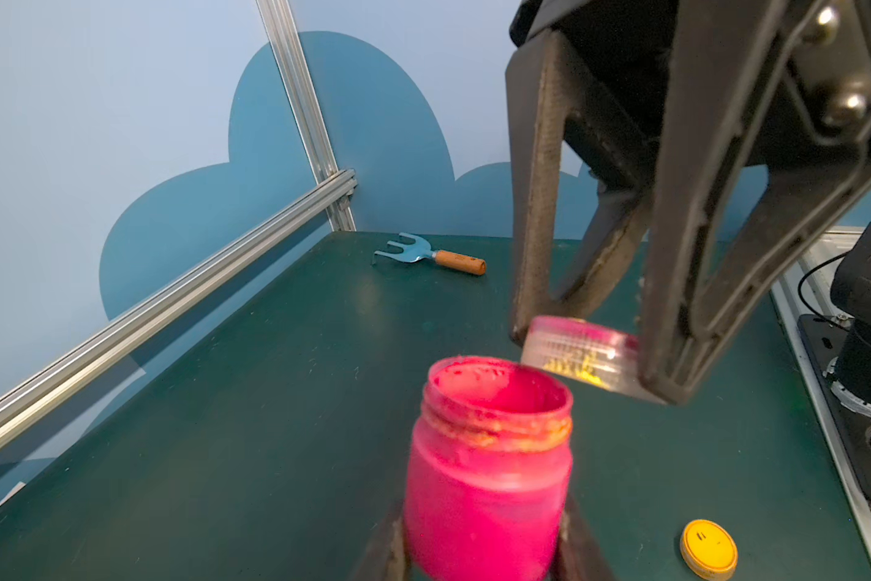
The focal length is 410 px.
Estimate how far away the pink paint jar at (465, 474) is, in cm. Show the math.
True size ≈ 3.0 cm
Edges: (409, 464), (566, 493)
Apparent size = sqrt((566 - 409)^2 + (493 - 464)^2) = 160 px
Distance = focal length * true size / apparent size = 410 * 3.0 / 160 = 7.7 cm
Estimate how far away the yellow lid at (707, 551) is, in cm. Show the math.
True size ≈ 3.5 cm
Edges: (691, 568), (727, 532)
Apparent size = sqrt((727 - 691)^2 + (568 - 532)^2) = 51 px
Distance = focal length * true size / apparent size = 410 * 3.5 / 51 = 28.1 cm
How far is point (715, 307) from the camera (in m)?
0.088
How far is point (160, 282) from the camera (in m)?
0.521
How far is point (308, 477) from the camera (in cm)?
36.3
